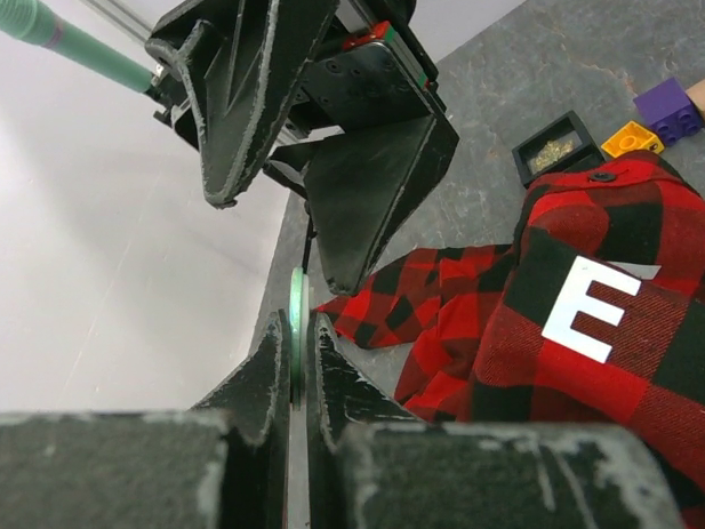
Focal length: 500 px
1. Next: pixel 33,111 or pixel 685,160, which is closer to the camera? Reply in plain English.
Pixel 685,160.
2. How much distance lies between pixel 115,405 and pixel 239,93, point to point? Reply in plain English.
Somewhere around 0.619 meters.
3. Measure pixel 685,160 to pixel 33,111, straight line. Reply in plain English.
About 0.792 meters, straight-line.
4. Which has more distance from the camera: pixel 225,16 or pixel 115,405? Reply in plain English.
Pixel 115,405 is the farther one.
